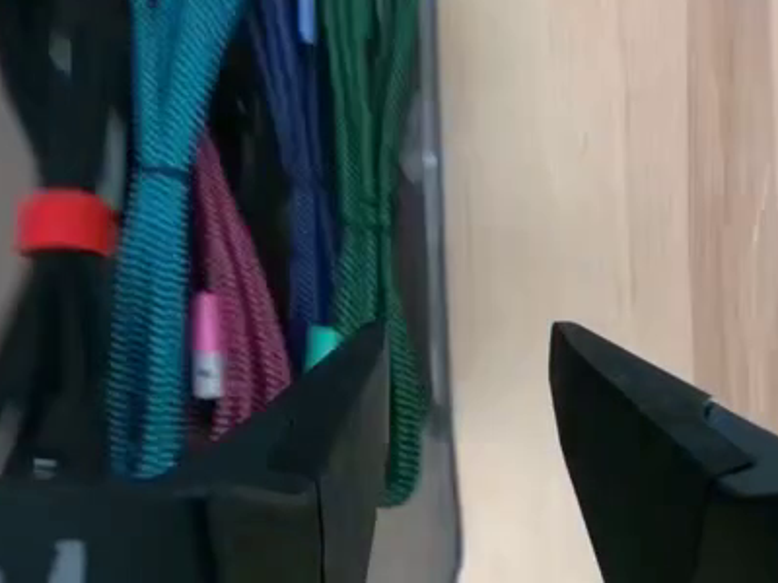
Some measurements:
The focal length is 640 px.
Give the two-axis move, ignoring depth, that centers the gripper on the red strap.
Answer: Left by 0.097m, up by 0.005m
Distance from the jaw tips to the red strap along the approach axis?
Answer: About 0.051m
